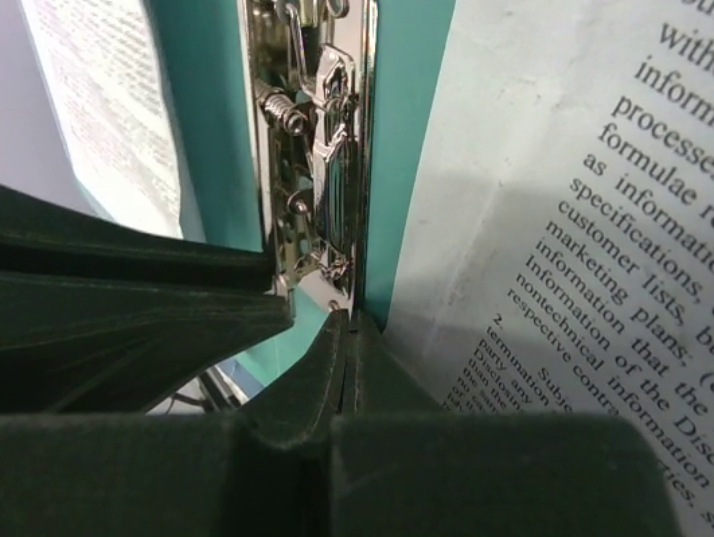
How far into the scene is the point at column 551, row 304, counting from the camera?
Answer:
7.8 cm
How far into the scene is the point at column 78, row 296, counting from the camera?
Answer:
12.4 cm
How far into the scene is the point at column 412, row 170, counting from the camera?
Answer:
9.5 cm
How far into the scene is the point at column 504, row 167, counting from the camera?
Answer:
7.6 cm
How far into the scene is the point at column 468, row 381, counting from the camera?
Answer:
10.7 cm
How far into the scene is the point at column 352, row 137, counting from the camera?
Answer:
10.6 cm
